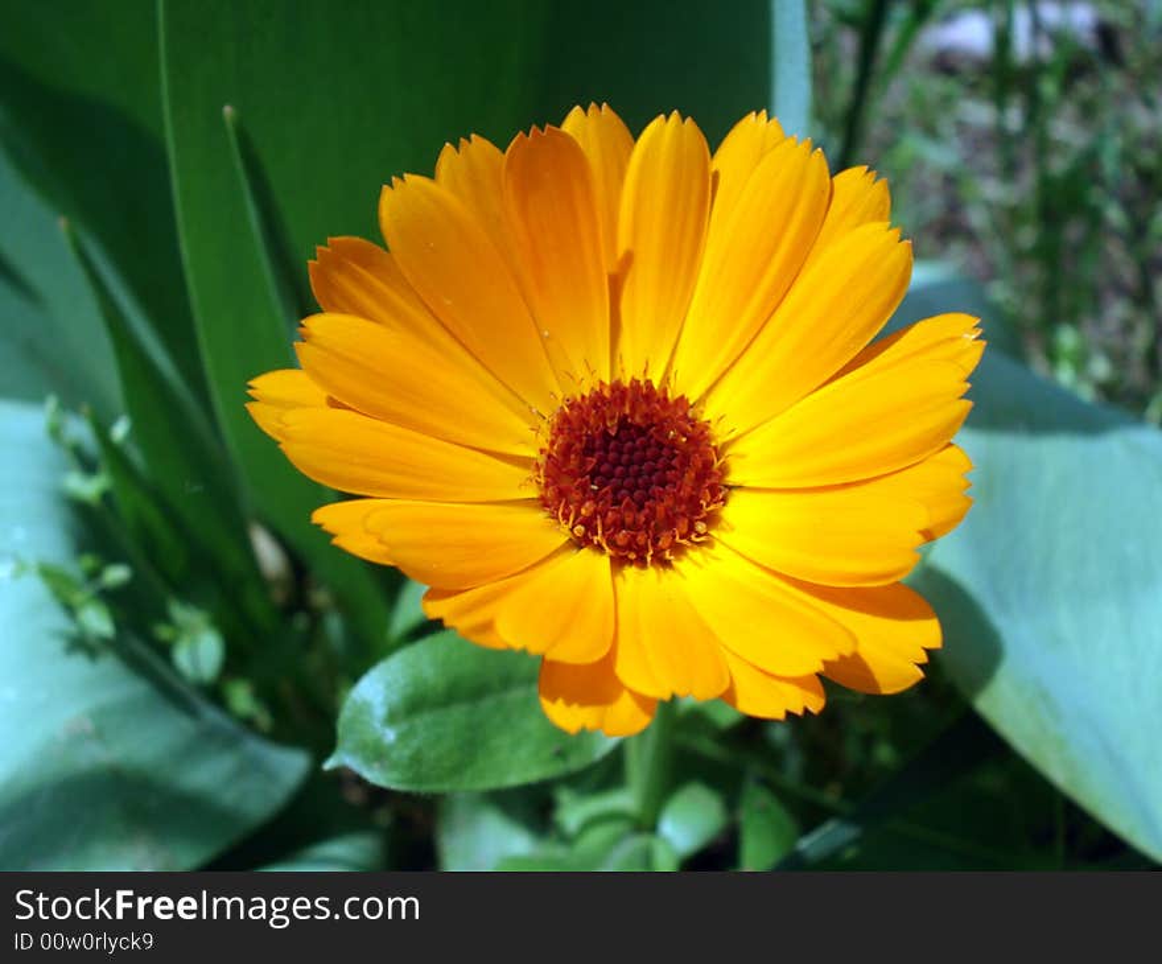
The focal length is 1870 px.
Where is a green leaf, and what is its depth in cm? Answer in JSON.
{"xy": [176, 462], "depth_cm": 20.1}
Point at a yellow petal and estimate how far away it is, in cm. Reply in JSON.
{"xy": [662, 239], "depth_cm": 16.6}
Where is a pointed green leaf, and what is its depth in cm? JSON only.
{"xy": [456, 723], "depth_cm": 16.8}
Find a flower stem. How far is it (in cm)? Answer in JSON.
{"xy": [651, 765], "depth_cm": 18.3}
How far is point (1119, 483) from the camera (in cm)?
18.9
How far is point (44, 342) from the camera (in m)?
0.221
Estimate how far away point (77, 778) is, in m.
0.180
